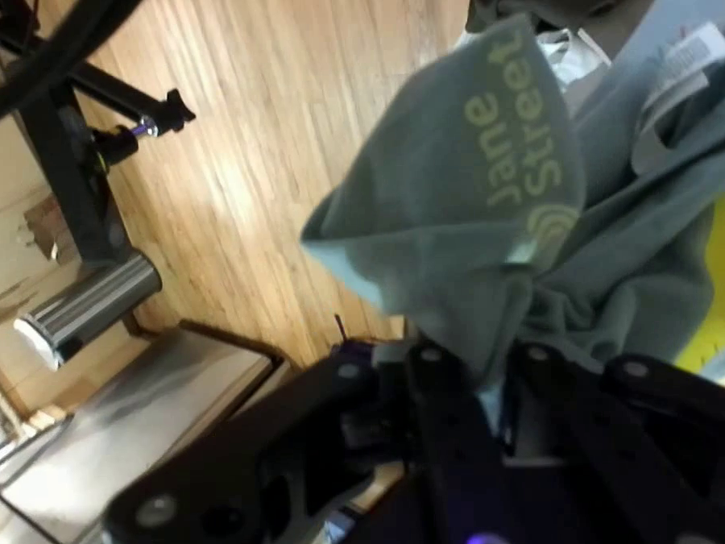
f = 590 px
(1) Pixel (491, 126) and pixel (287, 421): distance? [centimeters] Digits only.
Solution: 7.4
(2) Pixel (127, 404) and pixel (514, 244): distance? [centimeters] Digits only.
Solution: 287.3
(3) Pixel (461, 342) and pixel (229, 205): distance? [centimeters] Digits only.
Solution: 232.5
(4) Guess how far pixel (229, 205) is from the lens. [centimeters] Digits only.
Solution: 236.8
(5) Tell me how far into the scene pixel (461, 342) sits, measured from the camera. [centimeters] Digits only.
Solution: 12.9
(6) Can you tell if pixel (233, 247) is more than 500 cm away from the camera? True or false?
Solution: False.
